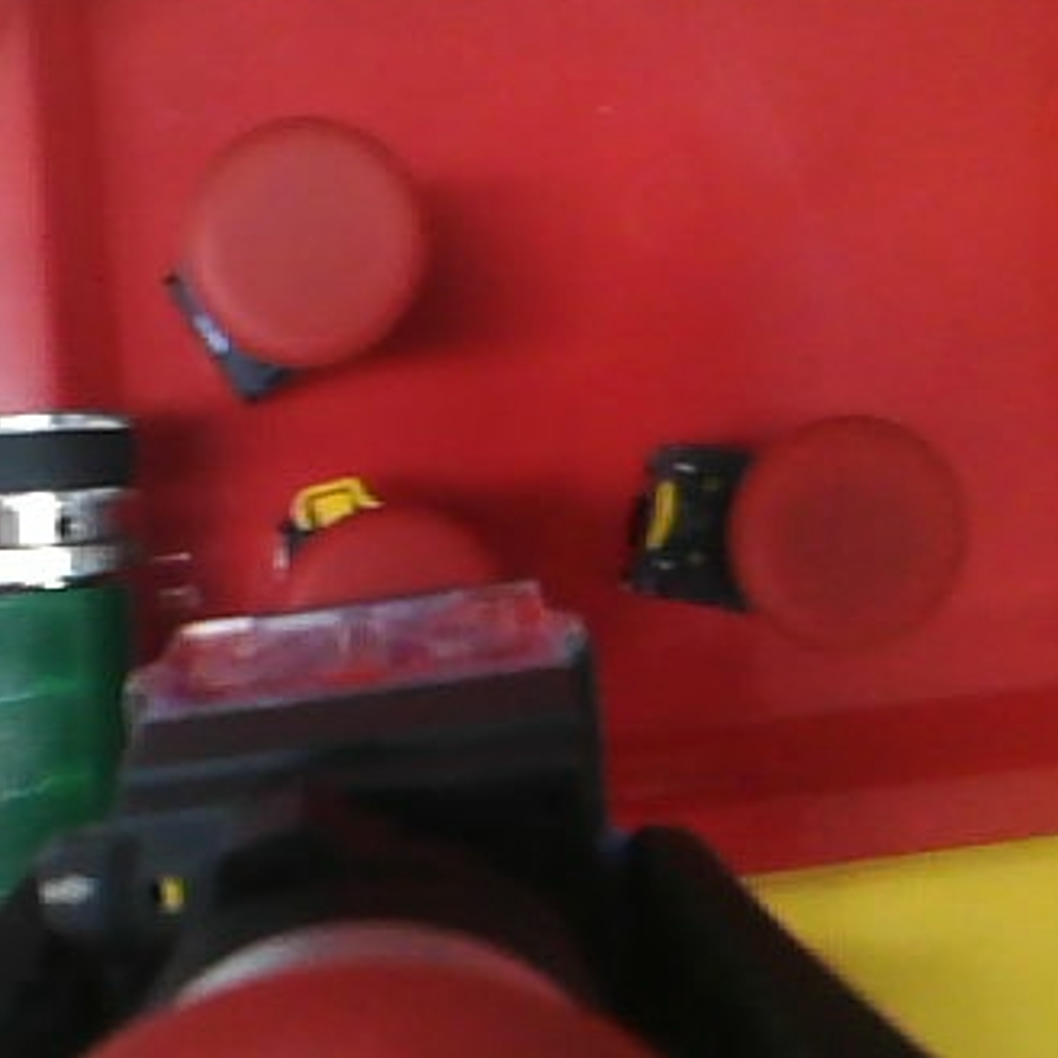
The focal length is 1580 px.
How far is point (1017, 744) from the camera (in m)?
0.314
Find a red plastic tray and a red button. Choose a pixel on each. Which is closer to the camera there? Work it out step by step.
Red plastic tray: at (950, 117), depth ~ 33.3 cm
Red button: at (850, 512), depth ~ 25.0 cm
Comparison: 25.0 < 33.3
Closer to the camera: red button
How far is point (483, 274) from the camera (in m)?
0.322
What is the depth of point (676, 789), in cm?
30.6
